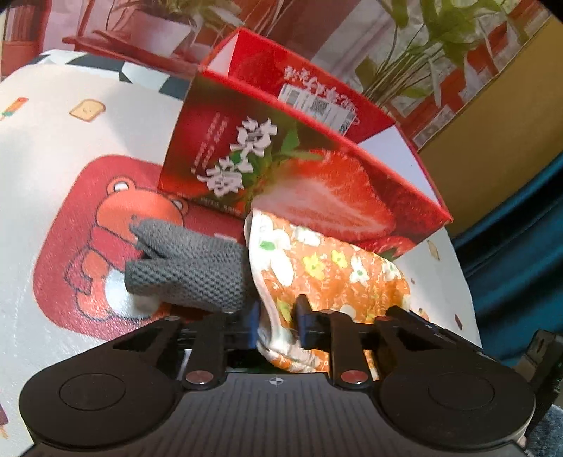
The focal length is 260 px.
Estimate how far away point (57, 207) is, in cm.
16.0
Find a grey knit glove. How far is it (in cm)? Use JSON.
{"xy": [190, 270], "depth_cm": 15.1}
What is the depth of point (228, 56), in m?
0.26
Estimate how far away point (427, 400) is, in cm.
4.5
